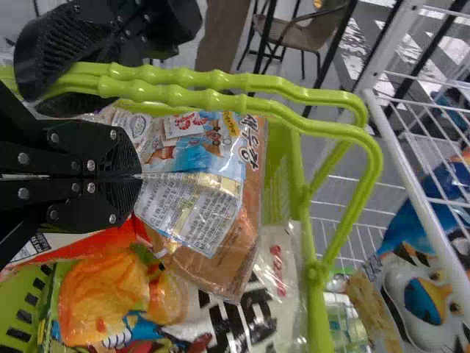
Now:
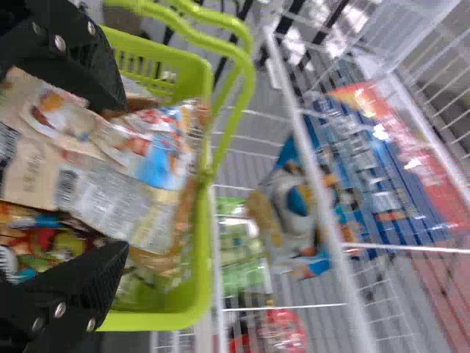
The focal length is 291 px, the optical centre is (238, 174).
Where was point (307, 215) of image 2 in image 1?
[440, 324]
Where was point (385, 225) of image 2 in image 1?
out of view
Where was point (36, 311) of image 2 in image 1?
on the gripper
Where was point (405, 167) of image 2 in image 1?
out of view
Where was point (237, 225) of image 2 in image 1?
[333, 304]
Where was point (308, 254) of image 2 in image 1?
out of view
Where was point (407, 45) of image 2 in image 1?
out of view
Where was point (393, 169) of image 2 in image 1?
out of view
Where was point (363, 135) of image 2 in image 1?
out of view
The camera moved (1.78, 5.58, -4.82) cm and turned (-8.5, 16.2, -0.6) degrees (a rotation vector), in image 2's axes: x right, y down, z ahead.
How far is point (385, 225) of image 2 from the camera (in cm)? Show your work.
Same point in image 1: out of view, so can't triangulate
Depth by eye ≈ 37.0 cm
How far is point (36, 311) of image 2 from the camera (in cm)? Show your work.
Same point in image 1: it moves with the camera, so can't triangulate
Depth by eye ≈ 9.4 cm
